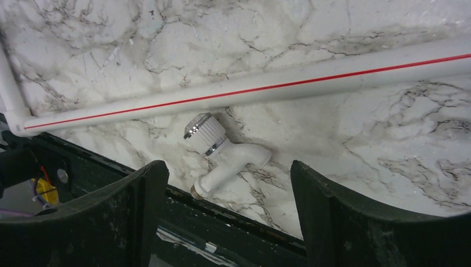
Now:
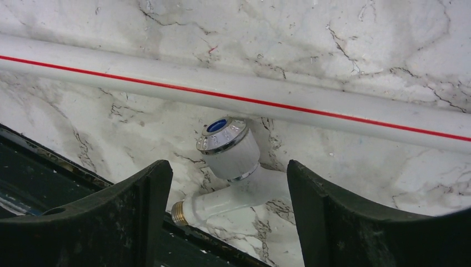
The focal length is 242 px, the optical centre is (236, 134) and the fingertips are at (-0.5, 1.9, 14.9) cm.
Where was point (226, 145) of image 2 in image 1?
[193, 129]
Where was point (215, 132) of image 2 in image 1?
[189, 123]
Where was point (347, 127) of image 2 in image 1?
[276, 95]
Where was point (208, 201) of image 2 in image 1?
[208, 176]
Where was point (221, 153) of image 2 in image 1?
[192, 135]
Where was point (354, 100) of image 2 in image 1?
[270, 75]
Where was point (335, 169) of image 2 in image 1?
[287, 132]
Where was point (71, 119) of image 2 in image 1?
[133, 144]
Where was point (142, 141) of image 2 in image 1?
[168, 147]
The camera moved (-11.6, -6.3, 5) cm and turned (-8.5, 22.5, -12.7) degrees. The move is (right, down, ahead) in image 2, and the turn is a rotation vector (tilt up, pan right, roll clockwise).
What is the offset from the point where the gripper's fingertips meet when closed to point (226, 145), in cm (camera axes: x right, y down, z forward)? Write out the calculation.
Match in image 1: (193, 129)
Lens distortion: small
Without the rotation = (193, 129) rotated by (8.5, -22.5, 12.7) degrees = (87, 65)
Shift in x = 87 − 226 = -139 px
Pixels from centre = 87 − 236 = -149 px
Depth = (focal length × move right − pixels from centre × move ahead) / shift = (242 × (-11.6) − (-149) × 5) / (-139) = (-2807.2 − (-745)) / (-139) = -2062.2 / (-139) = 14.8 cm
Right of the camera = (x − centre x) × depth / focal length = (226 − 236) × 14.8 / 242 = -0.6 cm
Down from the camera = (y − centre y) × depth / focal length = (145 − 134) × 14.8 / 242 = 0.7 cm
From the fingertips = (right, down, depth) − fingertips = (-0.6, 0.7, 14.8) − (-0.5, 1.9, 14.9) = (-0.1, -1.2, -0.1) cm
If I closed now, would that point be between the fingertips? maybe
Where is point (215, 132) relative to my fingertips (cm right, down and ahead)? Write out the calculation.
Match in image 1: (189, 123)
Lens distortion: small
Without the rotation = (189, 123) rotated by (8.5, -22.5, 12.7) degrees = (83, 57)
Shift in x = 83 − 215 = -132 px
Pixels from centre = 83 − 236 = -153 px
Depth = (focal length × move right − pixels from centre × move ahead) / shift = (242 × (-11.6) − (-153) × 5) / (-132) = (-2807.2 − (-765)) / (-132) = -2042.2 / (-132) = 15.5 cm
Right of the camera = (x − centre x) × depth / focal length = (215 − 236) × 15.5 / 242 = -1.3 cm
Down from the camera = (y − centre y) × depth / focal length = (132 − 134) × 15.5 / 242 = -0.1 cm
From the fingertips = (right, down, depth) − fingertips = (-1.3, -0.1, 15.5) − (-0.5, 1.9, 14.9) = (-0.8, -2.0, 0.6) cm
If I closed now, would that point be between the fingertips? no
